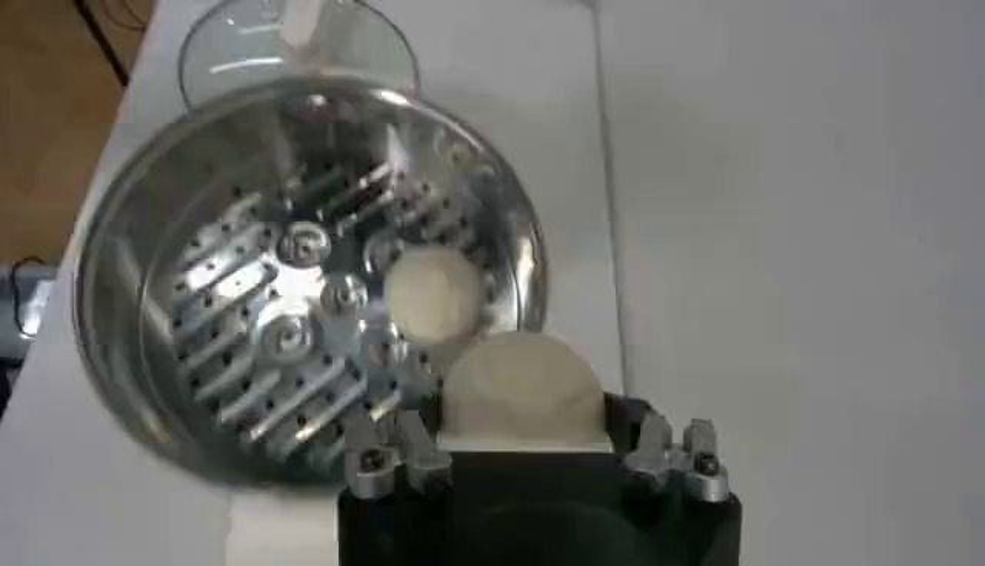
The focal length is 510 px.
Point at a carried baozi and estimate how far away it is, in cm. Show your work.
Position in the image: (520, 388)
Edges: (444, 383), (602, 392)
Size in the image = √((602 − 444)² + (392 − 383)²) = 158 px
True size ≈ 6.1 cm
Distance = focal length × true size ÷ size in the image = 510 × 6.1 ÷ 158 = 19.7 cm
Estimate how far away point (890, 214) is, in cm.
76.1
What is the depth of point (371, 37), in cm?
69.7
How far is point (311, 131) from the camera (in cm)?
41.4
